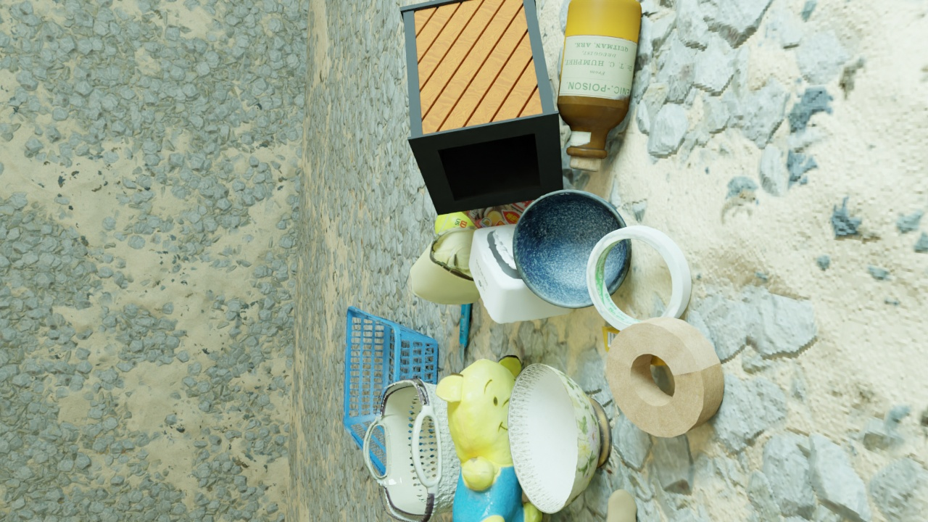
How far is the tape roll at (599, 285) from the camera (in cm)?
57.6
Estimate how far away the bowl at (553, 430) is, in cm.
67.2
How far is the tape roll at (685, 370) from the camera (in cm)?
54.2
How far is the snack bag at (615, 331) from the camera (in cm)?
60.1
